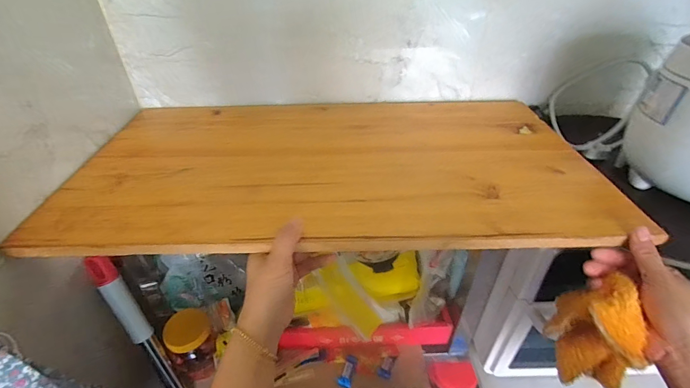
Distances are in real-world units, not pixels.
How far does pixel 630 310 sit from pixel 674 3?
52.0 cm

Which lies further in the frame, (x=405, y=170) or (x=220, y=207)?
(x=405, y=170)

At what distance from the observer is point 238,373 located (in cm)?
30.4

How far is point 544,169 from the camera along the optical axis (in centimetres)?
43.0

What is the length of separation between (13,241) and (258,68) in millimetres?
390

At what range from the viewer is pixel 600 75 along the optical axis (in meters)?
0.591

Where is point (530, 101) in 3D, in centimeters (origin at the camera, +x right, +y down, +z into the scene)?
(32.7, -16.3, 60.2)

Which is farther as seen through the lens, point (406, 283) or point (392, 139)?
point (406, 283)

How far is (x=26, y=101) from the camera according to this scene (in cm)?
37.4

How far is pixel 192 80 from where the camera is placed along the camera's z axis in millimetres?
567

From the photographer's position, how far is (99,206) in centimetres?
38.9

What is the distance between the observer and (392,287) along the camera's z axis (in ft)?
2.073

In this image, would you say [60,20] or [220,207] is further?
[60,20]

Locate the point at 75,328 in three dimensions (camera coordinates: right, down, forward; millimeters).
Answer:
(-342, 171, 430)

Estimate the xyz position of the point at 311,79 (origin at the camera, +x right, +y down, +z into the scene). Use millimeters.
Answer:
(-58, -196, 579)

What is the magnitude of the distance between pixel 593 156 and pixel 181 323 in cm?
69.7

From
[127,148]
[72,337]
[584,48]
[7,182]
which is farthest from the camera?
[584,48]

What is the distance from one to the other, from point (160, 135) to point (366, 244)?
37.1 centimetres

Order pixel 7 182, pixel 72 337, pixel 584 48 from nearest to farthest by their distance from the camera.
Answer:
1. pixel 7 182
2. pixel 72 337
3. pixel 584 48

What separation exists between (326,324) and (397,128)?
14.74 inches

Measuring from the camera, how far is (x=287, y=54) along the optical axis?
553 millimetres

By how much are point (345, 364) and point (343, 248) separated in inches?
14.27

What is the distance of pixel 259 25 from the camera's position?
52.3cm
